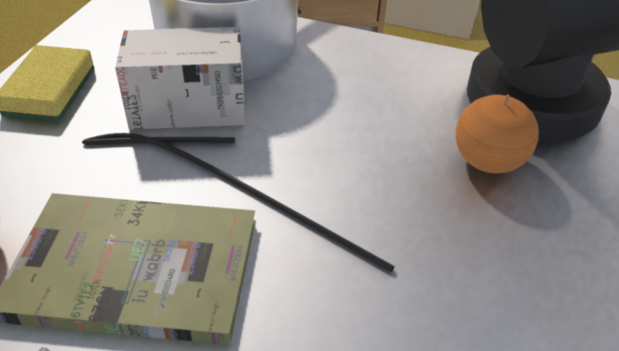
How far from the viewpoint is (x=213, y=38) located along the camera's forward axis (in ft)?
2.009

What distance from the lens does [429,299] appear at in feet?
1.592

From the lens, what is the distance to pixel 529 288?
1.624 ft

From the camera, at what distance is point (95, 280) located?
0.473m

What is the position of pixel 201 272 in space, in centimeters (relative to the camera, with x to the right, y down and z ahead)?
(-8.3, 7.5, 48.1)

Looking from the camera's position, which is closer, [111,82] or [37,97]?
[37,97]

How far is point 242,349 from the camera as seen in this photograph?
1.474 feet

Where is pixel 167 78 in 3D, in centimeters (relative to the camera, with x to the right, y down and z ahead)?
(-13.4, -9.1, 58.5)

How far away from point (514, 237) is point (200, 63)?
32.3 cm

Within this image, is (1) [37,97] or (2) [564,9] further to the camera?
(1) [37,97]

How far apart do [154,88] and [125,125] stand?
0.206 feet

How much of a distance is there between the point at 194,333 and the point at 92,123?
283mm

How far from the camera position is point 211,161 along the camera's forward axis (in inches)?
23.36

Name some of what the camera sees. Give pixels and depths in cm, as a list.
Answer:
- book (129, 269): 48.2 cm
- sponge (45, 83): 63.3 cm
- box (181, 77): 58.6 cm

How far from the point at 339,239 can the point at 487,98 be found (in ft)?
0.626

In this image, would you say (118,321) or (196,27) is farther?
(196,27)

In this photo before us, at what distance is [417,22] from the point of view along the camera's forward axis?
8.323ft

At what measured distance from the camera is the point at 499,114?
549 millimetres
